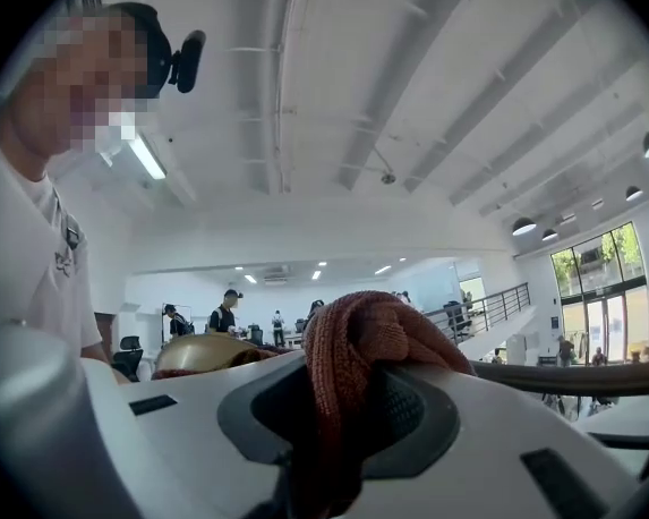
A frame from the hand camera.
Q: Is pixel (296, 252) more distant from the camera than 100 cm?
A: yes
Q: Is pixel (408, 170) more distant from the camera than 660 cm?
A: no
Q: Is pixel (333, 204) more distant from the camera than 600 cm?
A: no
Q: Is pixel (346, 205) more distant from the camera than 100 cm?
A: yes
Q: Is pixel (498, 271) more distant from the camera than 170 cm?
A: yes
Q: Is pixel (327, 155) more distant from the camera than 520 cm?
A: no
